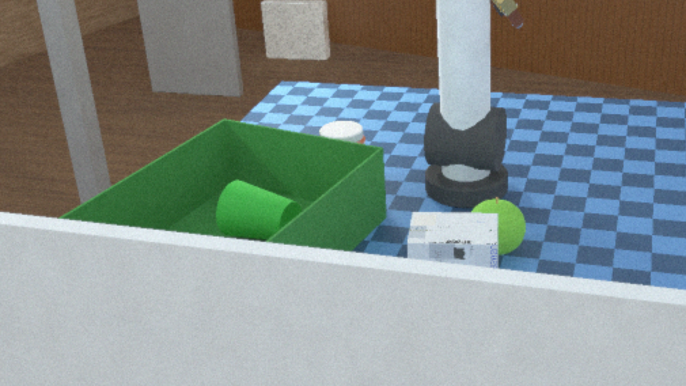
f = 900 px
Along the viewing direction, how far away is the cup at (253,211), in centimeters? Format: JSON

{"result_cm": 130}

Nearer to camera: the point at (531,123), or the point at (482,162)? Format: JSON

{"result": "point at (482,162)"}

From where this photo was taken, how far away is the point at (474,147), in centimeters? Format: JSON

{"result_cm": 137}

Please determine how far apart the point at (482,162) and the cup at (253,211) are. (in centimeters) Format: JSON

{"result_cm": 36}

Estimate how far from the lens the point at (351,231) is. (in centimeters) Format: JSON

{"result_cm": 130}

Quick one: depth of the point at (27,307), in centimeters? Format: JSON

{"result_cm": 86}

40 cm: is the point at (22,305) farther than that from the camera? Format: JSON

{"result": true}

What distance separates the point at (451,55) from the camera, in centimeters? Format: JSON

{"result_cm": 132}

